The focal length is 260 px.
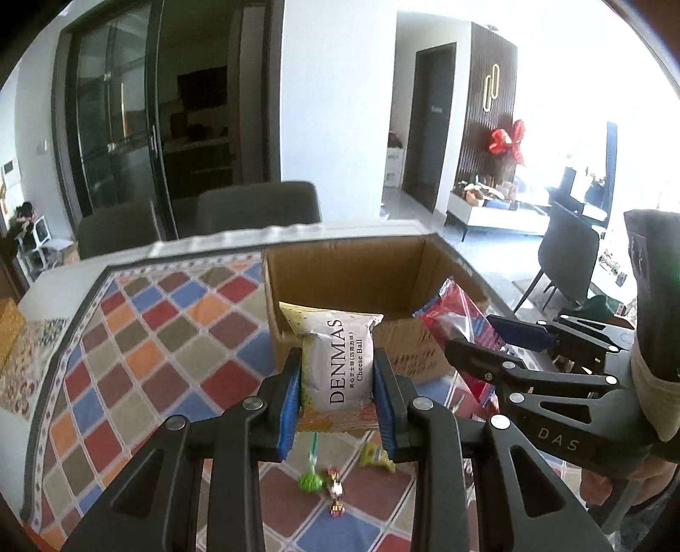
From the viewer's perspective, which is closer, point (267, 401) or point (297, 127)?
point (267, 401)

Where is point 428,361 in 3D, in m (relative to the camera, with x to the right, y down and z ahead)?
(0.106, 0.085, 0.284)

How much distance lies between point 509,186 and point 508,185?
0.064ft

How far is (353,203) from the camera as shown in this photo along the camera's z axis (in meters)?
1.504

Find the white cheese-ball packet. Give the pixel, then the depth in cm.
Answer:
[337, 364], 10.1 cm

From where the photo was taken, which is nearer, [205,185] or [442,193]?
[442,193]

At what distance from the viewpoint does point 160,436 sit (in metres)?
0.055

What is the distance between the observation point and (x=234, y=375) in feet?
1.094

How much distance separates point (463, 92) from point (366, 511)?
2.865 m

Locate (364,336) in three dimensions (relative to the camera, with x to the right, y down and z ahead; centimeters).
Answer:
(1.1, 1.9, 10.6)

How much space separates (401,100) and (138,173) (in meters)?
3.486

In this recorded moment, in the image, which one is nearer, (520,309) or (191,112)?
(520,309)

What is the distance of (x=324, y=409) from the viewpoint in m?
0.096

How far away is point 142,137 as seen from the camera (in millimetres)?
2032

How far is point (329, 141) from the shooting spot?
1239 millimetres

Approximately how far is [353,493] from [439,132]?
336.0cm

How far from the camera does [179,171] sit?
2.616 meters

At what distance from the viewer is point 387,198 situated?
10.348 feet
